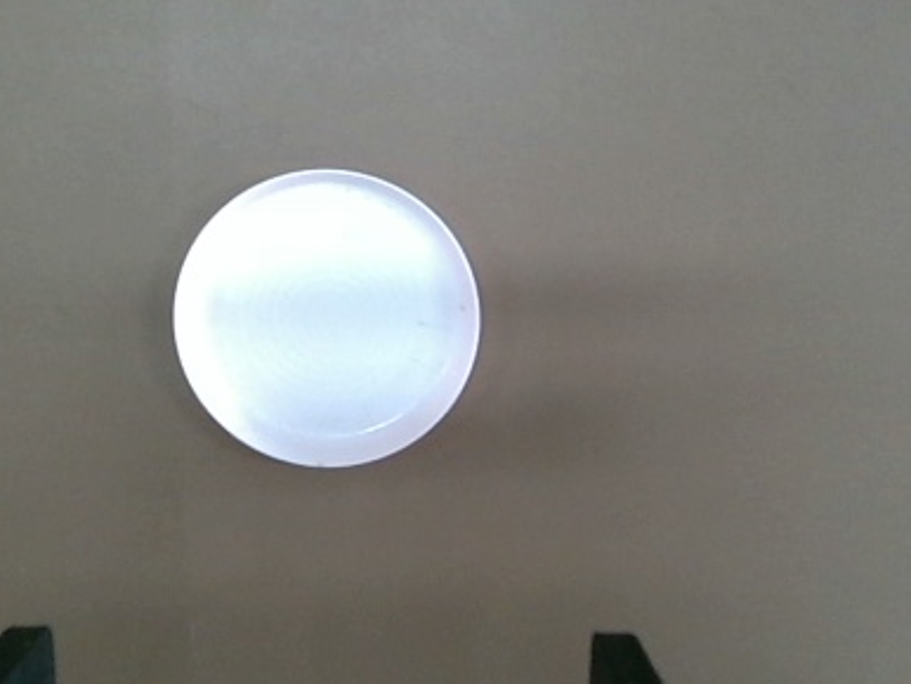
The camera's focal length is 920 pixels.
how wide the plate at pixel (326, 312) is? 18.5 centimetres
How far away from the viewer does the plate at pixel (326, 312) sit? 56.9 centimetres
